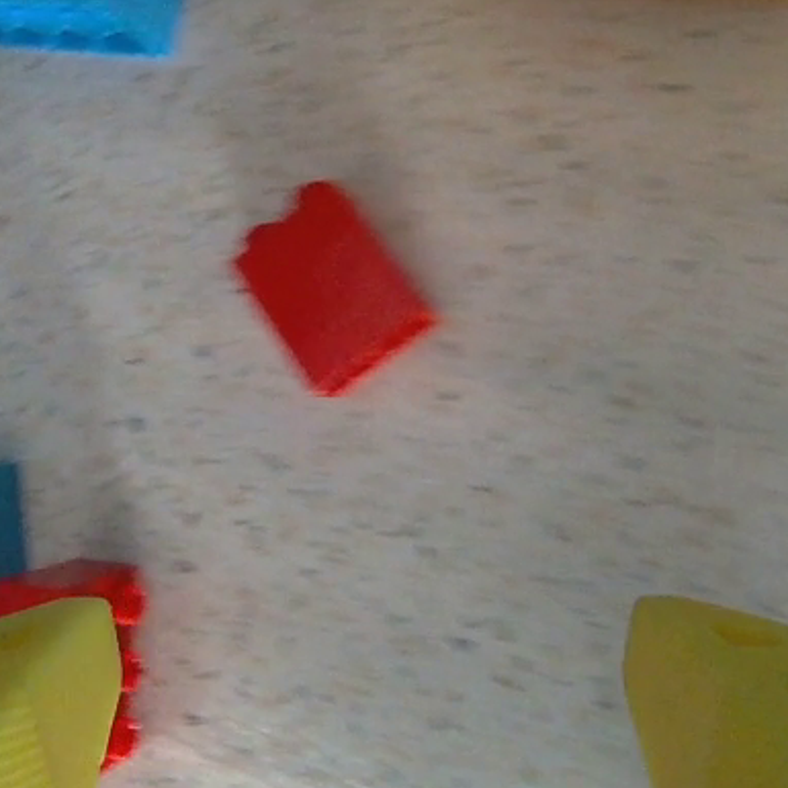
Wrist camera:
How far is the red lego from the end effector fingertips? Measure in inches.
3.8 inches
